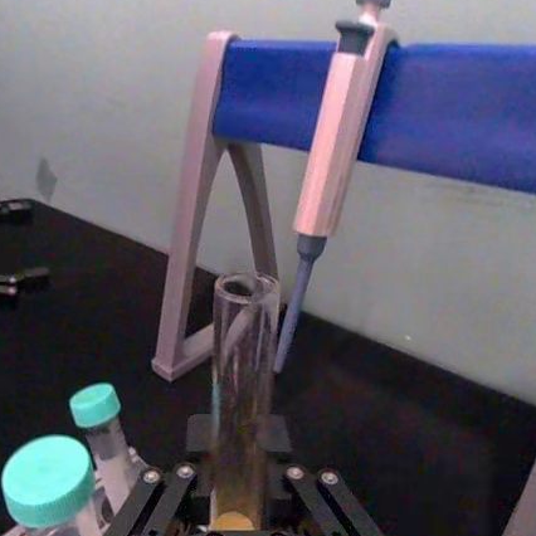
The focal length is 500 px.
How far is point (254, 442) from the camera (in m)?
0.14
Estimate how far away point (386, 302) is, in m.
0.47
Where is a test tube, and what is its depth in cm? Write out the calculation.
Position in the image: (248, 389)
Edge pixels: (211, 400), (270, 401)
Span in pixels = sqrt((270 - 211)^2 + (401 - 400)^2) = 59 px
Physical span: about 1.6 cm
Depth = focal length * physical span / span in pixels = 500 * 1.6 / 59 = 13.6 cm
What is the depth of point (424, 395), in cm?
41.0
